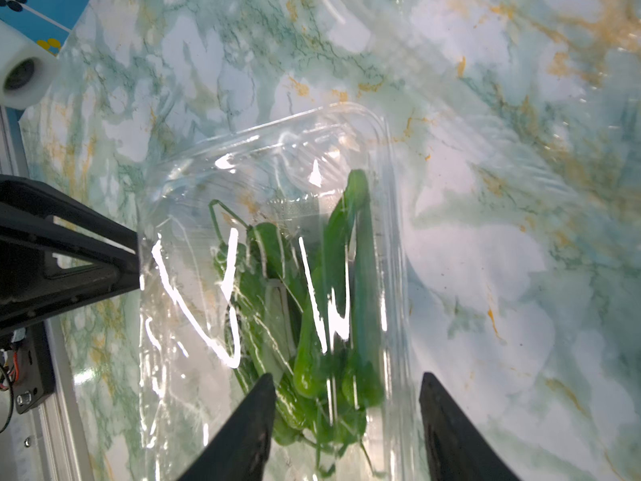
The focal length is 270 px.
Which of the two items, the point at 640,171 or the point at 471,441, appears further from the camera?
the point at 640,171

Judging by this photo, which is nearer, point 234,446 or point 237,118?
point 234,446

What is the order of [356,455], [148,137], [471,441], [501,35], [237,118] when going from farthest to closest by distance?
[148,137]
[237,118]
[356,455]
[501,35]
[471,441]

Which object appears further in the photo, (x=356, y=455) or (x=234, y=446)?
(x=356, y=455)

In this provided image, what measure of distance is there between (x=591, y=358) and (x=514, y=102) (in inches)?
4.48

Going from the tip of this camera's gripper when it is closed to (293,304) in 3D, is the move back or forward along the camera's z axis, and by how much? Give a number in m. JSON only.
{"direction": "forward", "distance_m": 0.042}

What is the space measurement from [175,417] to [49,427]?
236 mm

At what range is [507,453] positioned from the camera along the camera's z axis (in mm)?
122

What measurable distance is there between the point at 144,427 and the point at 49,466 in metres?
0.193

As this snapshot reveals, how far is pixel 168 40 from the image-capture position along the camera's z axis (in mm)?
239

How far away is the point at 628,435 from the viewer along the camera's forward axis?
0.103 meters

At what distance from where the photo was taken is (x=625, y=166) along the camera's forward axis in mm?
106

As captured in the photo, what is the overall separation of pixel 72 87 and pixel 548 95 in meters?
0.436

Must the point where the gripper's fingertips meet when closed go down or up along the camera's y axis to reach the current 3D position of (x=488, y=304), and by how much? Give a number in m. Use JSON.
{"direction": "up", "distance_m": 0.020}

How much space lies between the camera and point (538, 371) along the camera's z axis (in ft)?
0.384

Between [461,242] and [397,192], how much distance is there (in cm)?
4.1

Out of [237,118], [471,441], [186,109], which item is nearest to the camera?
[471,441]

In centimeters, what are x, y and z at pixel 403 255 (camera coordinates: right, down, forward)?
(4.6, 0.8, 14.5)

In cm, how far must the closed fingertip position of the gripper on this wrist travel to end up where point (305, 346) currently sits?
3.1

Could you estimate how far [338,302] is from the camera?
5.04 inches

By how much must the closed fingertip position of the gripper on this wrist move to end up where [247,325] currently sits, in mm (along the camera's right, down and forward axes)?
(-45, -7, 53)

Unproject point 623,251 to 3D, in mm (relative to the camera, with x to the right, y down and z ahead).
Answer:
(128, 5, 105)

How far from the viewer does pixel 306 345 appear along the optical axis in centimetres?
12.3

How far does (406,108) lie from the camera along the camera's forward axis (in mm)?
147

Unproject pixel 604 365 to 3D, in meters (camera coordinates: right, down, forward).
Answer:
(0.121, 0.050, 0.107)

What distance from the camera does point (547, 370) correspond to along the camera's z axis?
11.6 centimetres

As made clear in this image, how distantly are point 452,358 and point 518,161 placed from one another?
0.096m
